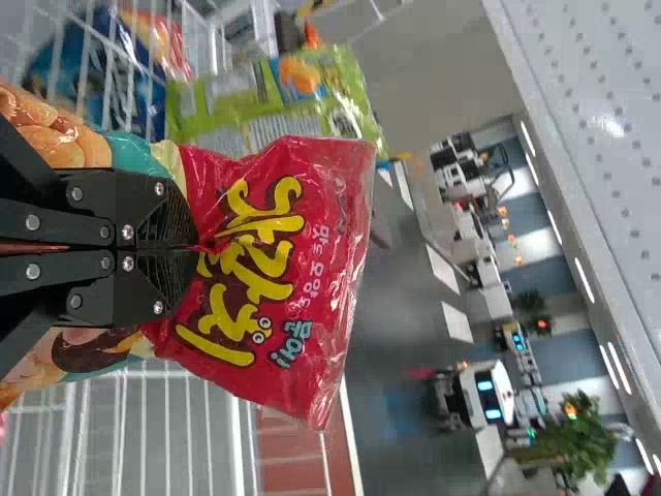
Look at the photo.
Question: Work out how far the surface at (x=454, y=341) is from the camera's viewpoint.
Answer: roughly 5.59 m

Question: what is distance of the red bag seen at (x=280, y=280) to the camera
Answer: roughly 0.18 m

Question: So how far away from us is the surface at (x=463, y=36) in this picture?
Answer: roughly 1.82 m

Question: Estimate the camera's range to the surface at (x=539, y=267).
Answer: roughly 7.52 m

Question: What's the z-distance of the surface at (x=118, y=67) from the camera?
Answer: roughly 0.48 m

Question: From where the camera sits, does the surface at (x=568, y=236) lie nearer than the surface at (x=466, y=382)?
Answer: no

